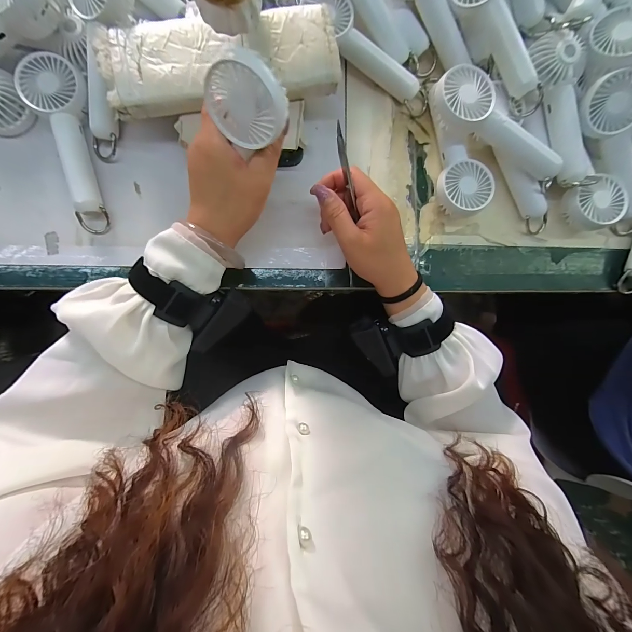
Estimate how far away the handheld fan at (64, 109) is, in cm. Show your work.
Endpoints: (29, 53), (110, 227)
True span ≈ 19.1 cm
Span in pixels = sqrt((110 - 29)^2 + (227 - 53)^2) = 192 px
Focal length ≈ 300 px
Depth = focal length * true span / span in pixels = 300 * 19.1 / 192 = 29.8 cm
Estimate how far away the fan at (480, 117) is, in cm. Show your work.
Endpoints: (446, 71), (544, 180)
True span ≈ 14.5 cm
Span in pixels = sqrt((544 - 446)^2 + (180 - 71)^2) = 147 px
Depth = focal length * true span / span in pixels = 300 * 14.5 / 147 = 29.6 cm
